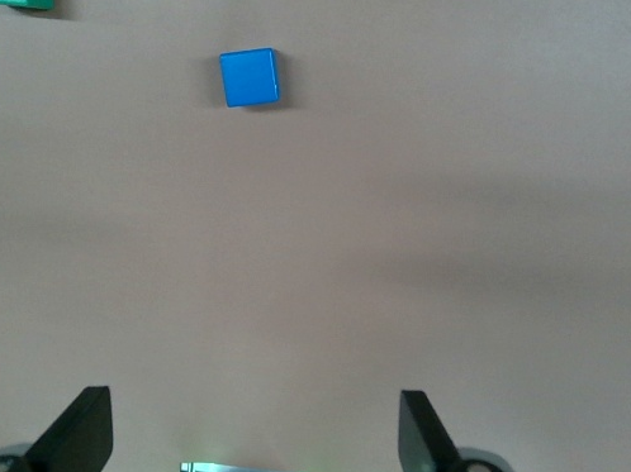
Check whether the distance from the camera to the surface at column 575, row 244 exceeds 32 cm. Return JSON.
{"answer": true}
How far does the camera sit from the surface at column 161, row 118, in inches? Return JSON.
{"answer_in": 20.0}
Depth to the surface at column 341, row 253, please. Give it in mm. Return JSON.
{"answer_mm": 569}
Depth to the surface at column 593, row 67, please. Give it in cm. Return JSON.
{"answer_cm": 50.6}
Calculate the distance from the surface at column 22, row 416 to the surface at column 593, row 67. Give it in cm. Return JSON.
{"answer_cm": 80.2}
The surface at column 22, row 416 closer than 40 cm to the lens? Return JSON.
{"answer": false}
